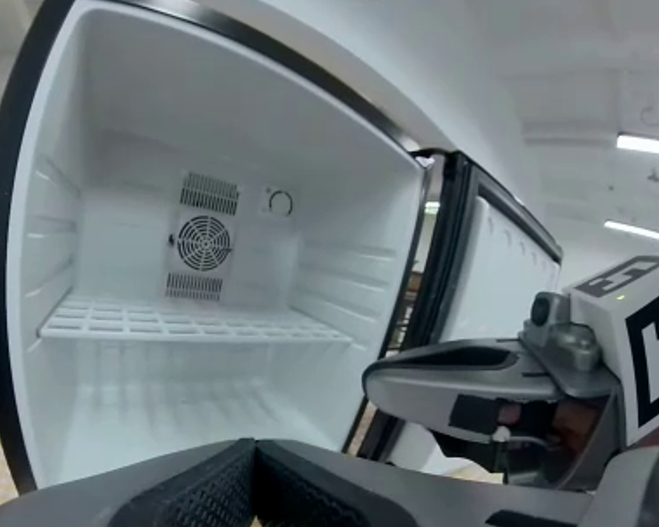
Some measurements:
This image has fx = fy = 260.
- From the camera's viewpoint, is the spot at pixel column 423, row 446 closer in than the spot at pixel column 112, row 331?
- no
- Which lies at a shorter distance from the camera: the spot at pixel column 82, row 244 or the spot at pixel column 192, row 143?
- the spot at pixel column 82, row 244
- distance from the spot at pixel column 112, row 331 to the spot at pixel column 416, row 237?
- around 350 mm
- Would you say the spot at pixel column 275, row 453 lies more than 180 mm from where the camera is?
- no
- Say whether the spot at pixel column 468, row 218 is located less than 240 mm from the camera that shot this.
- no
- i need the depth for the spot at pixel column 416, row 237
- around 347 mm
